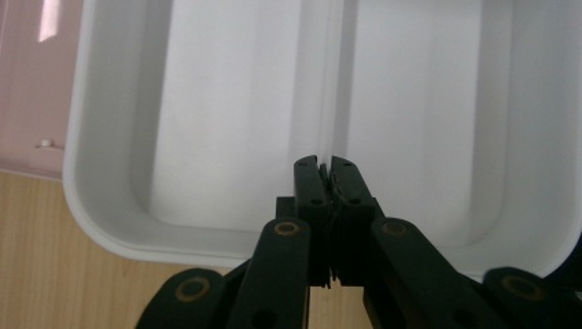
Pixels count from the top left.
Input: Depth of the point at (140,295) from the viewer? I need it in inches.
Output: I'd say 12.6 in.
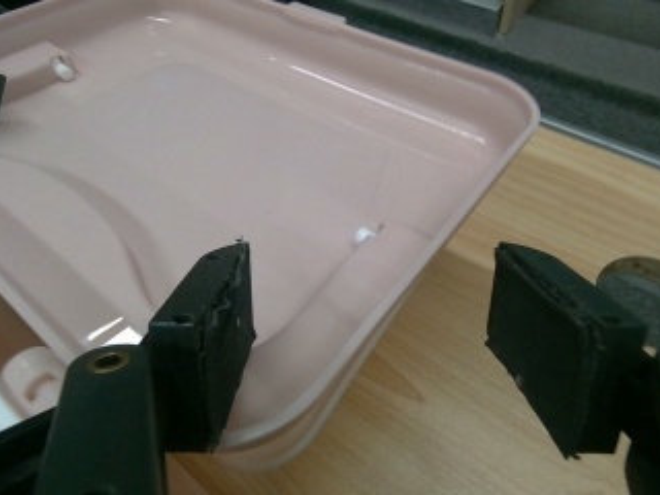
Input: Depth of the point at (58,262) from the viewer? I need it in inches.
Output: I'd say 5.3 in.
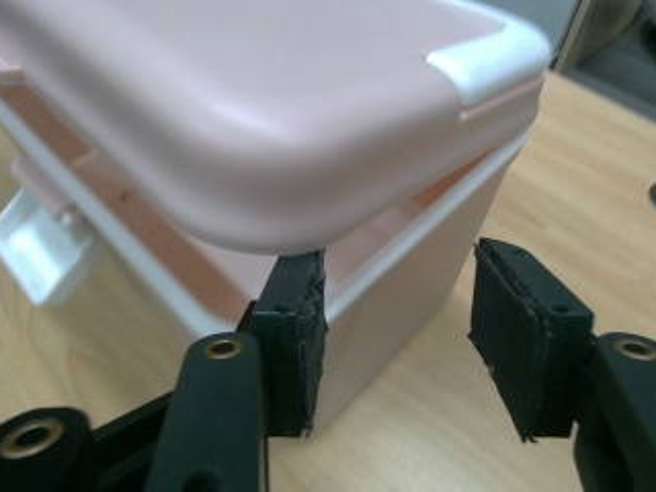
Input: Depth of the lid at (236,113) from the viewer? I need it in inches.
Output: I'd say 3.4 in.
